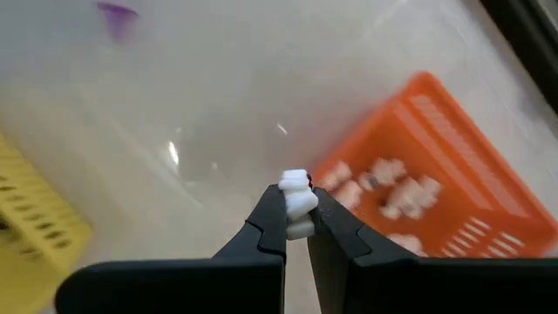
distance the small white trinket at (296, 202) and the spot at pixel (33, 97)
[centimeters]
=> 20.2 cm
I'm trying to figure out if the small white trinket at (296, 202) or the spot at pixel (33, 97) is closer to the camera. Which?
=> the small white trinket at (296, 202)
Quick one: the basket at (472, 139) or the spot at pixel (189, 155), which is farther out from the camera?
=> the spot at pixel (189, 155)
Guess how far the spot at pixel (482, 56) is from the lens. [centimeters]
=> 22.7 cm
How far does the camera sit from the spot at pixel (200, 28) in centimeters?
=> 19.7 cm
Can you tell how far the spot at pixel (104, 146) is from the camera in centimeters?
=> 19.6 cm
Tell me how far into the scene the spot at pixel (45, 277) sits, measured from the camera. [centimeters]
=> 19.3 cm
